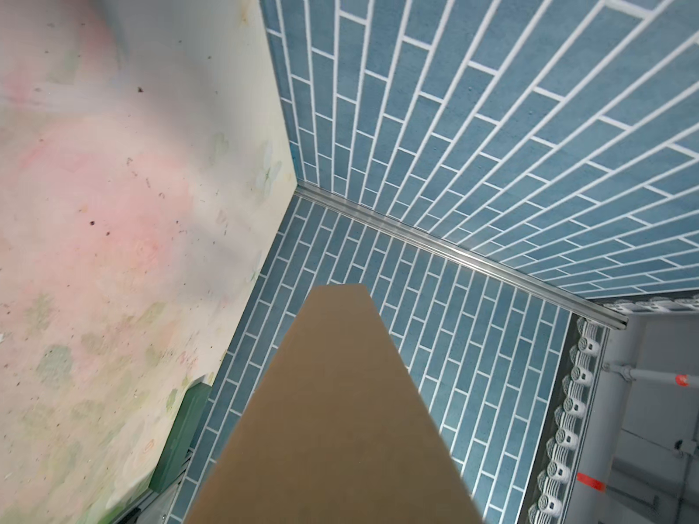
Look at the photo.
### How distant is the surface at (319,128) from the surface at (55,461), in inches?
Around 23.9 in.

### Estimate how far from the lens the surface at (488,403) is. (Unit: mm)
Around 790 mm.

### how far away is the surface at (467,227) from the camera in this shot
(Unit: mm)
Around 732 mm.

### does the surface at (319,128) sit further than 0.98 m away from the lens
No.

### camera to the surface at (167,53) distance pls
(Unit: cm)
Around 26.3 cm.

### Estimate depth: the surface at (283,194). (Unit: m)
Around 0.716 m.

